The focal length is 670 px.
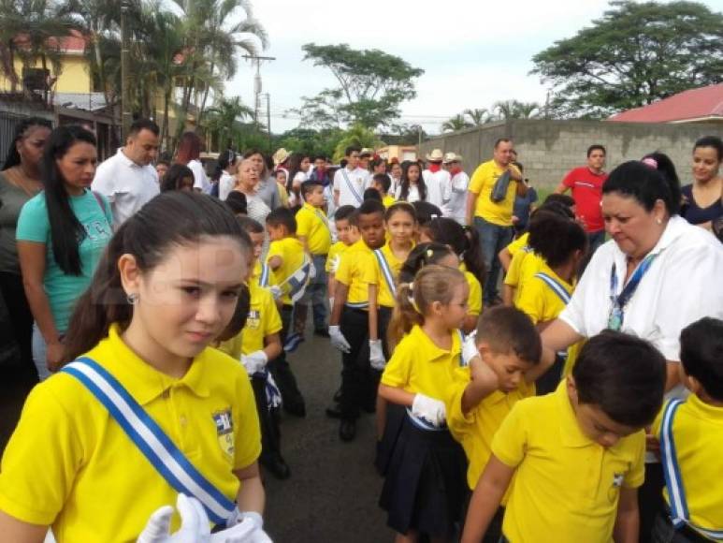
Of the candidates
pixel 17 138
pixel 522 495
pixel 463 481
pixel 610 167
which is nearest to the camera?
pixel 522 495

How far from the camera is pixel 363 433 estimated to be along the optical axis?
4.60 metres

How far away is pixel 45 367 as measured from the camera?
303 centimetres

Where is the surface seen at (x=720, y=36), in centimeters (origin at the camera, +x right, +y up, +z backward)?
(1946, 1275, -3609)

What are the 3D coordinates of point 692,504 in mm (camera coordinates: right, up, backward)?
(1079, -757, -2170)

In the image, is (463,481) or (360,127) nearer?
(463,481)

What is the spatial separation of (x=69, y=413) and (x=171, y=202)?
48 cm

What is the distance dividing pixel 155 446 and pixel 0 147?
32.2 ft

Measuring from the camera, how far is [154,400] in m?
1.42

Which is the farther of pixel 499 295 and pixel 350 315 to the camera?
pixel 499 295

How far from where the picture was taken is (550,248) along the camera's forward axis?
12.4ft

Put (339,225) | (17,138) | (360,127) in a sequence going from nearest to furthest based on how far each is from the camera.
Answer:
(17,138) < (339,225) < (360,127)

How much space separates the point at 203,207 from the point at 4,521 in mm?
726

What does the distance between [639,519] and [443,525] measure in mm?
800

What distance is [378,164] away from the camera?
1370 centimetres

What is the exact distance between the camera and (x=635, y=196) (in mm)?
2508

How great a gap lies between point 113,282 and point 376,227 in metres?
3.20

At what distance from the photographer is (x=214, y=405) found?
5.03ft

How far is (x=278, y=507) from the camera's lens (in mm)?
3607

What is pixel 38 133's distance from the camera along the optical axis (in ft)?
12.2

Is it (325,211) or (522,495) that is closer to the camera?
(522,495)

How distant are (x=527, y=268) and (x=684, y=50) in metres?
38.7

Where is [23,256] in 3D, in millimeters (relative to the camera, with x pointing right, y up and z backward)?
(-1459, 63, -2879)
